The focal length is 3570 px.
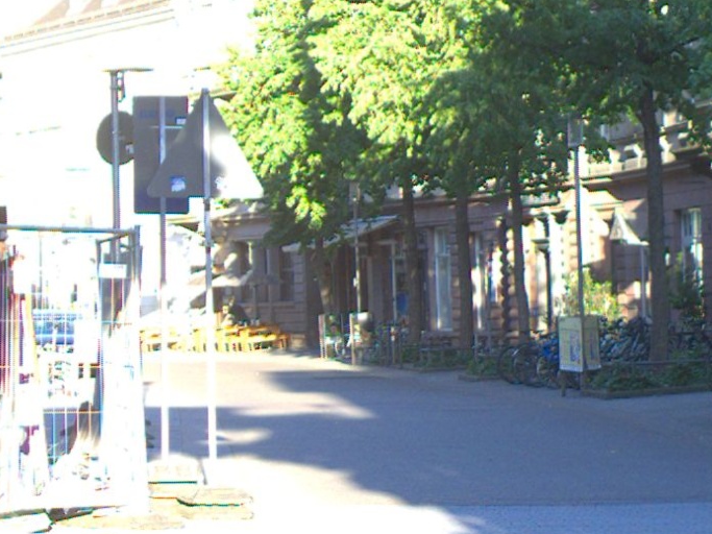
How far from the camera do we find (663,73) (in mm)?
54863

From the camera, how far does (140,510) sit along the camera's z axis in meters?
23.8

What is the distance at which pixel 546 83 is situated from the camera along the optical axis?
186 ft

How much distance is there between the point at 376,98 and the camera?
77.8 meters

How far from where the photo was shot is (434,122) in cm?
6900

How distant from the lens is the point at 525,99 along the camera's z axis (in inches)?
2674
